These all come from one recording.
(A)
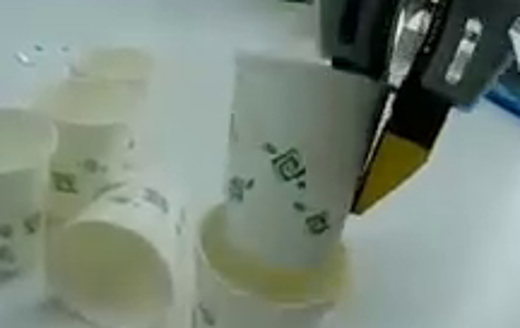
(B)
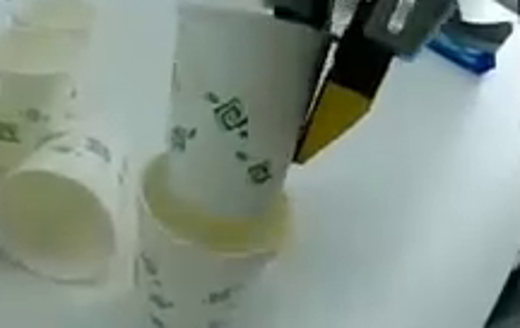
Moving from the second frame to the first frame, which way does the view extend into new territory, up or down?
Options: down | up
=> up
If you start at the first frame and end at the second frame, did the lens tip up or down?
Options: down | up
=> down
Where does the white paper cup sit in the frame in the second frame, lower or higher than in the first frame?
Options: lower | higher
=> higher
